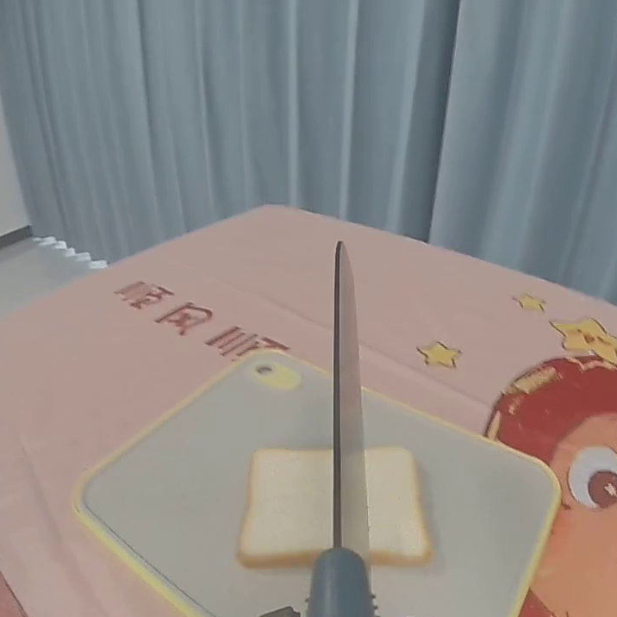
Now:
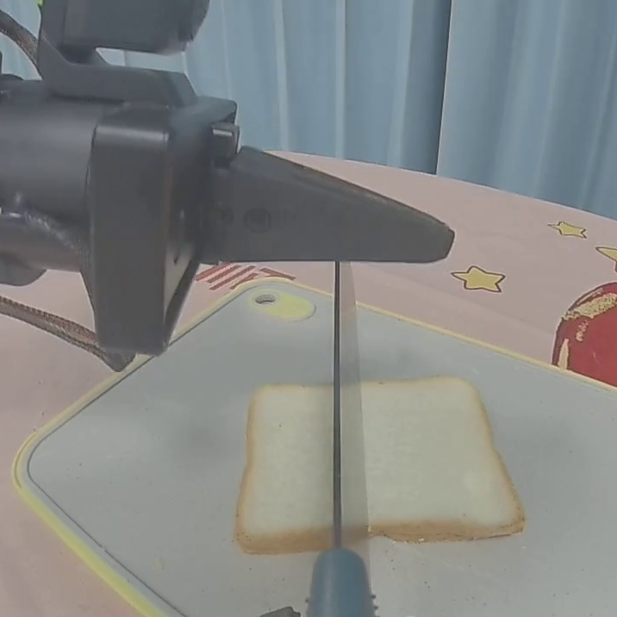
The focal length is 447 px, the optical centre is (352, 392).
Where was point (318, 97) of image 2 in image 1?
[325, 141]
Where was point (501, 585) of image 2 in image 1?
[412, 597]
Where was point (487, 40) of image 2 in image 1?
[482, 100]
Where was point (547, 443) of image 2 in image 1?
[464, 498]
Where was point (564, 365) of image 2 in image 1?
[492, 436]
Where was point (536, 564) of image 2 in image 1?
[439, 584]
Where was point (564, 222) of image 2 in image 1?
[527, 294]
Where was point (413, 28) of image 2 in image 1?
[415, 83]
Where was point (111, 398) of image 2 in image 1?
[147, 445]
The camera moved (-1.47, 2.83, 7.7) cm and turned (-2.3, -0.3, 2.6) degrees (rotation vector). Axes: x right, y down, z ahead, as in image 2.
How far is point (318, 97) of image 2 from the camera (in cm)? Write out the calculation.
In image 1: (325, 141)
Lens distortion: too large to triangulate
Depth: about 101.1 cm
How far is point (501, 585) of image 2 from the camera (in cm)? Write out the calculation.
In image 1: (412, 597)
Lens distortion: too large to triangulate
Depth: about 14.1 cm
